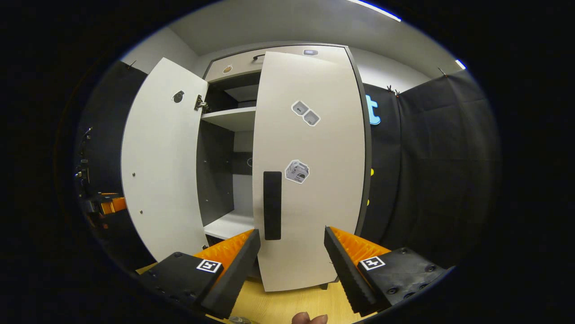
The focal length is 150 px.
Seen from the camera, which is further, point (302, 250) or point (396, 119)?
point (396, 119)

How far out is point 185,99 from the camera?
0.300 m

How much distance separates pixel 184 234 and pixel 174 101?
439mm

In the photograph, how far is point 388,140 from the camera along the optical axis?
862 mm

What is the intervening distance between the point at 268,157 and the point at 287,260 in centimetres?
32.0

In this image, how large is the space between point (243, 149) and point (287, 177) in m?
0.442

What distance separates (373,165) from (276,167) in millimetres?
841

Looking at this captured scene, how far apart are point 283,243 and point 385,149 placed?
0.967 meters

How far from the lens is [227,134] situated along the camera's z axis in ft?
1.976

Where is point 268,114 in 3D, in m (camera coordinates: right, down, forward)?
(-0.043, -0.128, 0.303)

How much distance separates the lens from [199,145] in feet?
1.342

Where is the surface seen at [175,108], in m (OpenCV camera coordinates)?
(-0.306, -0.176, 0.272)

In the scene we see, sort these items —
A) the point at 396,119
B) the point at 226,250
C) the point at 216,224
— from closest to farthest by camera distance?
the point at 226,250 → the point at 216,224 → the point at 396,119

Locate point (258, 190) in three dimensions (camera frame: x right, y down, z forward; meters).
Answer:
(-0.063, 0.060, 0.303)

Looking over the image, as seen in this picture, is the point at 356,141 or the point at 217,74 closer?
the point at 356,141

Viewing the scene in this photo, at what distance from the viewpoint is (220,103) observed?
49.1 cm

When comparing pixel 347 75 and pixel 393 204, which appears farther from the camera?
pixel 393 204

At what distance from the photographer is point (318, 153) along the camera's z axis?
0.303 meters

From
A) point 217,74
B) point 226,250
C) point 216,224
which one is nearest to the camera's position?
point 226,250

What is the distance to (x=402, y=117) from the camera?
2.733 feet

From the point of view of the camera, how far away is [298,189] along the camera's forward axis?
1.001 ft

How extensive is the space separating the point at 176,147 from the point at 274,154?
0.909ft

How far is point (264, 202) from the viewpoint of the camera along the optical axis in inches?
11.93
